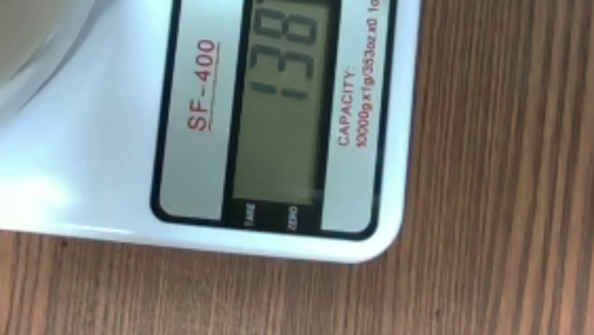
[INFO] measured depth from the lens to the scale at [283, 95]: 0.169m
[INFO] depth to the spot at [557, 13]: 0.187m
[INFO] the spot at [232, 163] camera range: 0.167m
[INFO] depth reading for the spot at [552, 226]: 0.186m
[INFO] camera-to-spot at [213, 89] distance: 0.166m
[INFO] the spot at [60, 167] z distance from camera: 0.162m
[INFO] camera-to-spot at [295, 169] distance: 0.169m
